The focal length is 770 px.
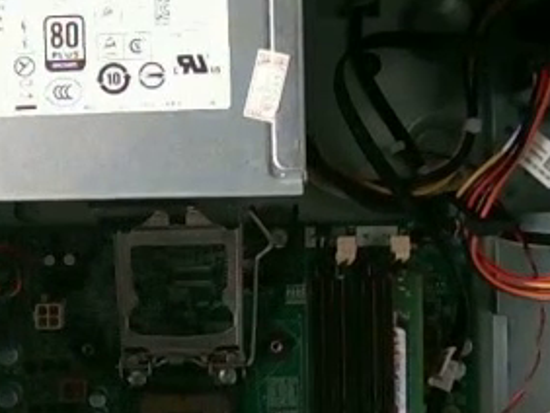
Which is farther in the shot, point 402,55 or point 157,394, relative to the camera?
point 402,55

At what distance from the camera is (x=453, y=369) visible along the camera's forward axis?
30.7cm

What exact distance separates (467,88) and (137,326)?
0.522 feet

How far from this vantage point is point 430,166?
1.051 feet

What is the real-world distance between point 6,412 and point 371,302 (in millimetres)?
151

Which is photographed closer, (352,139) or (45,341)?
(45,341)

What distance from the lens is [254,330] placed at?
0.986 ft

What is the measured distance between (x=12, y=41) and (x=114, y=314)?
0.529 feet

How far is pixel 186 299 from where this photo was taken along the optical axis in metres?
0.306

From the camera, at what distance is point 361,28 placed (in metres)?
0.325

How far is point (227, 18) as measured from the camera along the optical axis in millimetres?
168

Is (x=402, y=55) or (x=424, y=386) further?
(x=402, y=55)

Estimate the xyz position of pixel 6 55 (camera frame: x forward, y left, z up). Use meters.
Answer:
(0.161, 0.058, 0.033)

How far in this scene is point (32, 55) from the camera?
6.36 inches

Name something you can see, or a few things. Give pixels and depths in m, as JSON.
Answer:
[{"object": "empty socket", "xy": [178, 300], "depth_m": 0.305}, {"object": "grey power-supply box", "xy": [4, 8], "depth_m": 0.161}]

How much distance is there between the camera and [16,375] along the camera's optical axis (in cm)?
29.7

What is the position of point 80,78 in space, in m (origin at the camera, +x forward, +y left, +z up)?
(0.163, 0.042, 0.028)

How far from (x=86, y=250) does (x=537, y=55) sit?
0.182 m
